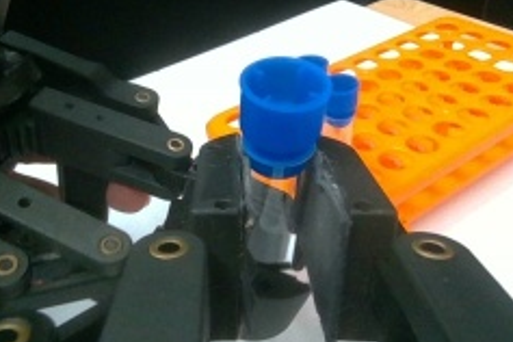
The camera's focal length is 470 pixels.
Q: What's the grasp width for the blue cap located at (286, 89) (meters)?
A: 0.013 meters
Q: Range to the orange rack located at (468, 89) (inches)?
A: 12.3 inches
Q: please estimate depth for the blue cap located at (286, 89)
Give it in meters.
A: 0.075 meters
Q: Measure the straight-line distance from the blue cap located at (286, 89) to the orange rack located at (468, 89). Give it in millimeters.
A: 283 millimeters
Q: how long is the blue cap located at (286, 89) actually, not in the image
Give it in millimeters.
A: 20 millimeters
